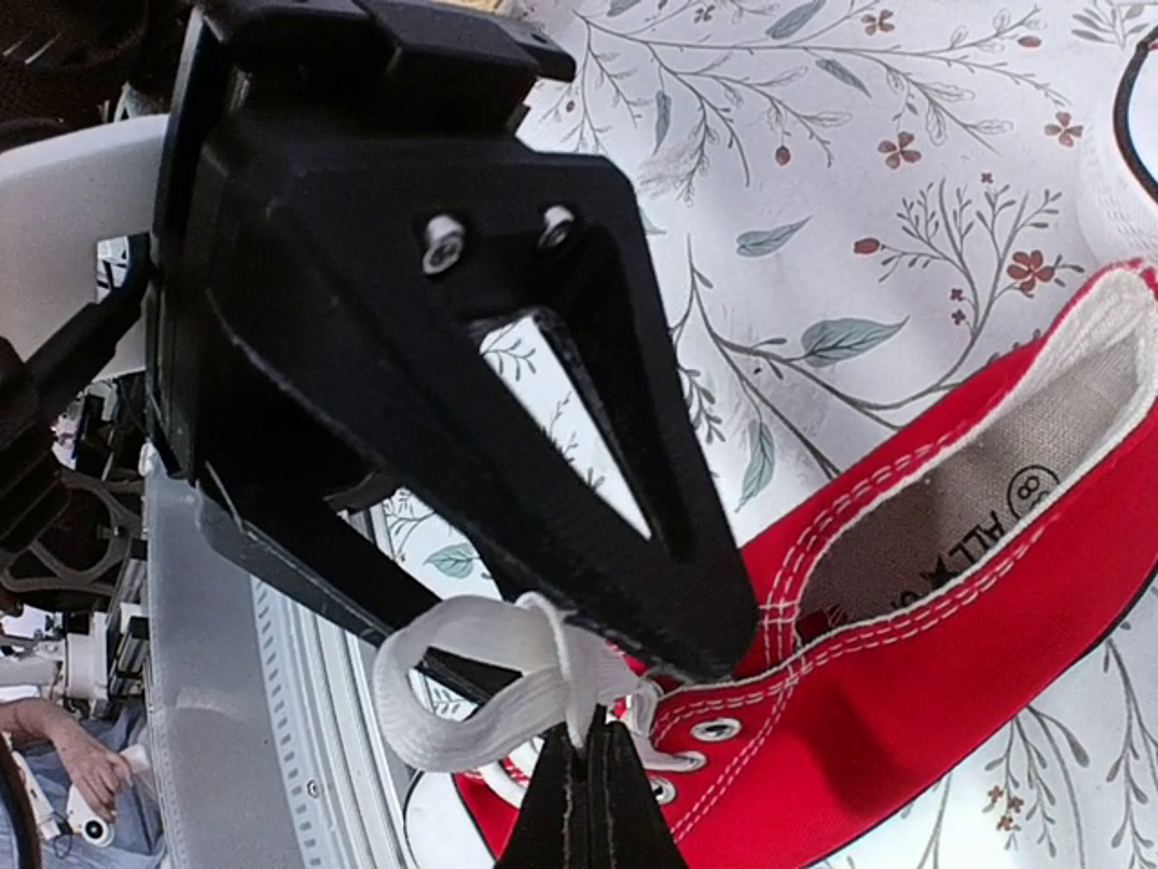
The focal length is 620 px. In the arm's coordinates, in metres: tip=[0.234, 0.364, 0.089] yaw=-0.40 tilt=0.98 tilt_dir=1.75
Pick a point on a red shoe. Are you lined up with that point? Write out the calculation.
Red shoe: at (911, 638)
Spot straight below the gripper: (708, 714)
Gap right in the picture ≈ 0.044 m
Gap up in the picture ≈ 0.013 m
Picture right, in the arm's axes = (cos(yaw), sin(yaw)) = (cos(-0.40), sin(-0.40)) = (0.921, -0.389)
Picture up, in the arm's axes = (-sin(yaw), cos(yaw)) = (0.389, 0.921)
Move = gap right × picture right + gap up × picture up = 0.044 × (0.921, -0.389) + 0.013 × (0.389, 0.921) = (0.046, -0.005) m
New position = tip + move = (0.234, 0.364) + (0.046, -0.005) = (0.280, 0.359) m
Distance to move = √(0.046² + (-0.005)²) = 0.046 m
Lined up (within 0.02 m)? 0.046 ≥ 0.02, so no
